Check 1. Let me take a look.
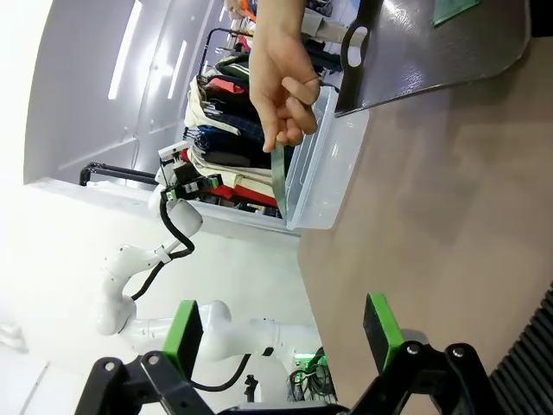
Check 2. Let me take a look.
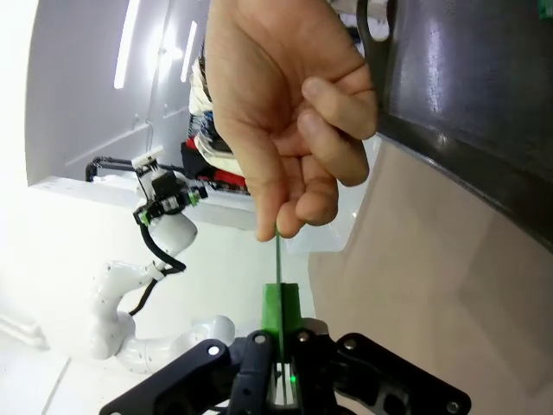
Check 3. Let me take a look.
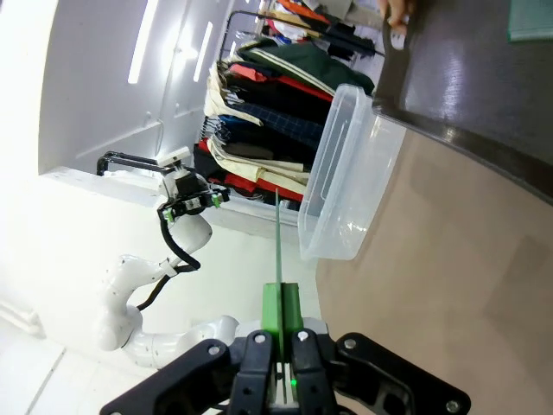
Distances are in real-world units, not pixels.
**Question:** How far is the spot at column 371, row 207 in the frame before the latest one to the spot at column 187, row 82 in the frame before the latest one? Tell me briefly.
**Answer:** Roughly 5.49 m.

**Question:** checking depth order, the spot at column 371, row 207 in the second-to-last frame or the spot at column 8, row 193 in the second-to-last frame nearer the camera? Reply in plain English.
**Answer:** Closer: the spot at column 371, row 207 in the second-to-last frame

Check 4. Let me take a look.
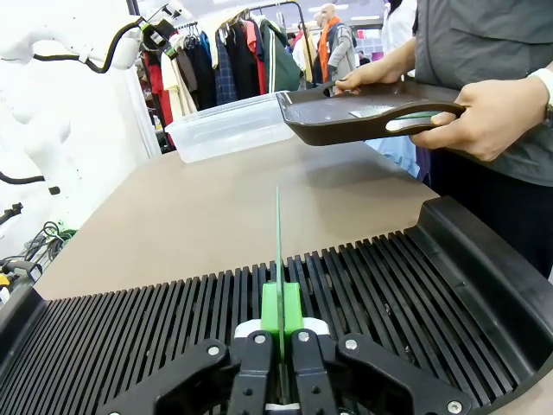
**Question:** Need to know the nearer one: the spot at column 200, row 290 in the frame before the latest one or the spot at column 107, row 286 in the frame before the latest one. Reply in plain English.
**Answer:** the spot at column 107, row 286 in the frame before the latest one

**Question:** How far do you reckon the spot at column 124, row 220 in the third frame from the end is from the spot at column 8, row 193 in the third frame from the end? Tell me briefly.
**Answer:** 1.06 m

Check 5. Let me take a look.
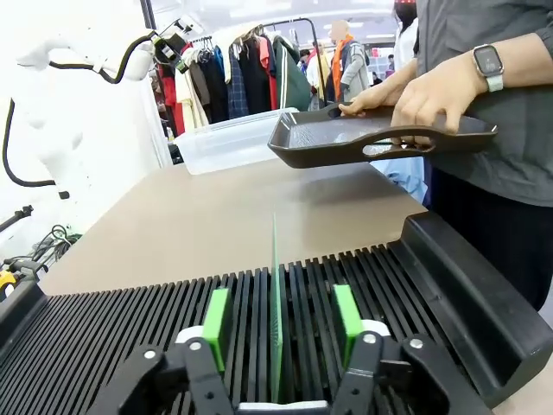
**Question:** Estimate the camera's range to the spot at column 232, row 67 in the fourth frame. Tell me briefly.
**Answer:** Somewhere near 1.74 m.

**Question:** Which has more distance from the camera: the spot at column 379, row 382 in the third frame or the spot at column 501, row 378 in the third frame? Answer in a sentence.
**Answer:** The spot at column 501, row 378 in the third frame is deeper.

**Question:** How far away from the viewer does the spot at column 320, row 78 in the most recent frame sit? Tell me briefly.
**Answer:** About 3.31 m from the camera.

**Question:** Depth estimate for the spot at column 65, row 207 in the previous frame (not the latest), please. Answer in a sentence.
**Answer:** The spot at column 65, row 207 in the previous frame (not the latest) sits about 0.80 m away.

